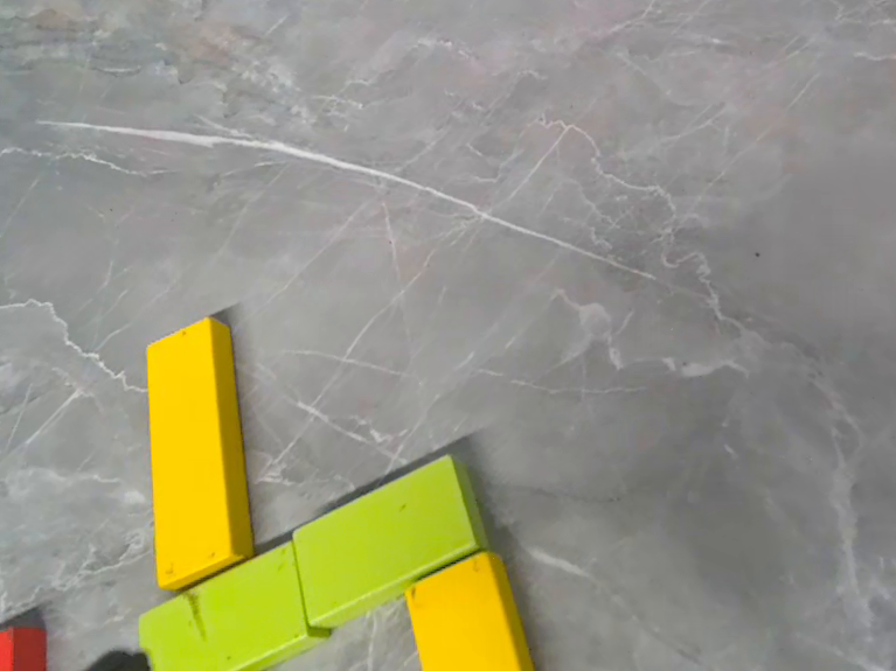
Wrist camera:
Am I right that the green bar at (404, 530) is wider than 1.8 cm? Reply YES or NO.
=> YES
Length of the green bar at (404, 530) (longest side), in centimeters? Digits only.
=> 6.2
depth from camera for the green bar at (404, 530)
(in centimeters) Digits only.
=> 25.4
